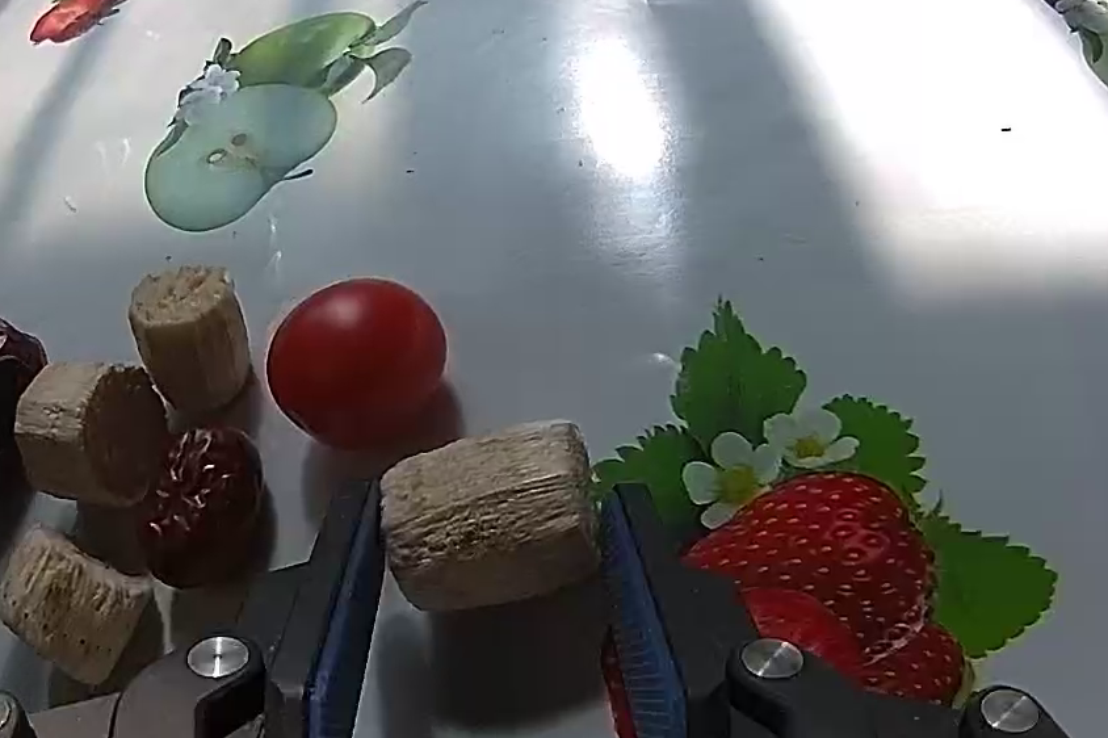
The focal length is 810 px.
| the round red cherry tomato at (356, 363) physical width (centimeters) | 3 |
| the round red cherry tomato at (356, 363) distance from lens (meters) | 0.13 |
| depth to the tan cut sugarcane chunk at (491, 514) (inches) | 4 |
